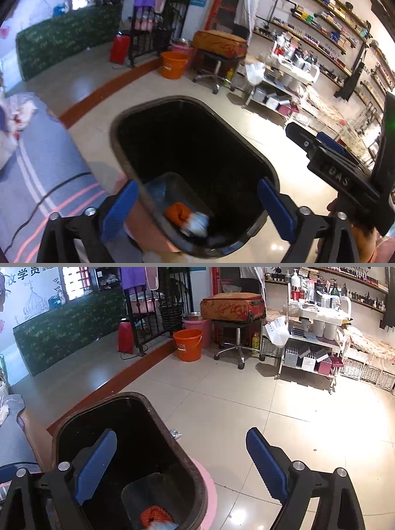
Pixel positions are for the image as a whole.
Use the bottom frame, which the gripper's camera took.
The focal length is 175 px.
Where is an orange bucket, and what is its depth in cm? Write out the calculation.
Location: (188, 345)
Opposite edges: (175, 345), (202, 345)
Apparent size = 202 − 175 = 27 px
True size ≈ 25.4 cm
Depth = focal length × true size ÷ apparent size = 175 × 25.4 ÷ 27 = 164.6 cm
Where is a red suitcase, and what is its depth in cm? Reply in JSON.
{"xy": [232, 306], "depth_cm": 124.9}
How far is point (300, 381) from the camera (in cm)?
122.8
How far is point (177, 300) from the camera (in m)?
2.06
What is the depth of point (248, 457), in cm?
79.8
